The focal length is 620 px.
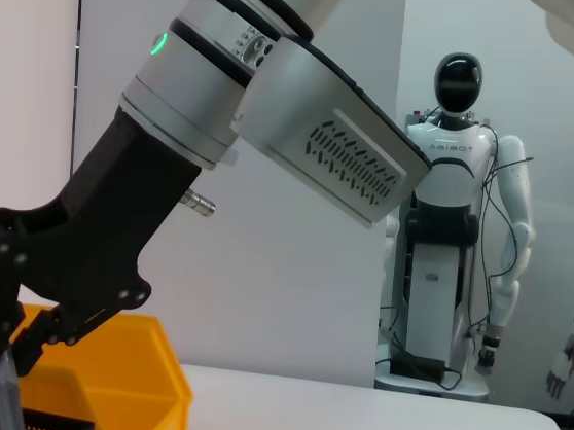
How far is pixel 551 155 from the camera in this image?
2698 mm

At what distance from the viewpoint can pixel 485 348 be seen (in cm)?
224.1

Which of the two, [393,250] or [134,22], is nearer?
[134,22]

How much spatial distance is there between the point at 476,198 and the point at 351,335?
1.66 m

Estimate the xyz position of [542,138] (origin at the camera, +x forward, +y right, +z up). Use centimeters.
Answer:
(269.5, 109.1, 32.8)

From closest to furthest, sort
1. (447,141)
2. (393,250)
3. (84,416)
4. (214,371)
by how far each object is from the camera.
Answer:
(84,416) < (214,371) < (447,141) < (393,250)

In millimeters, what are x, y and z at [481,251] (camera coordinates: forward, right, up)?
(2371, 734, -138)

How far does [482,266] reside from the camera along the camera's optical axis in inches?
91.84

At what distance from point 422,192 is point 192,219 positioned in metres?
1.63

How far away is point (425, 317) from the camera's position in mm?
2462

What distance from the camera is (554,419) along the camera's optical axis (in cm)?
278.2

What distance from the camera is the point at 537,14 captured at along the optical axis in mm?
2661

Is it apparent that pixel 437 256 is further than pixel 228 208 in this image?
Yes

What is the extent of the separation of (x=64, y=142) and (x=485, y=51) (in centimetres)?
230.5

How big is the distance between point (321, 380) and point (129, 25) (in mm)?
495

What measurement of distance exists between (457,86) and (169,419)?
5.999 ft

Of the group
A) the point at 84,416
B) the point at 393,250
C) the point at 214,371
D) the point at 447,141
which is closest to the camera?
the point at 84,416

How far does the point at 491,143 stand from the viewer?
222.0cm

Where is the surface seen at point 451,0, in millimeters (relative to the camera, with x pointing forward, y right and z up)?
(2715, 706, 925)

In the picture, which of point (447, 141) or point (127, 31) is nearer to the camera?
point (127, 31)

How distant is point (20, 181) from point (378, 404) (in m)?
0.46

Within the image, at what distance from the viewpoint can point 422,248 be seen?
7.998 ft

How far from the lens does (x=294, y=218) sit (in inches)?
30.04
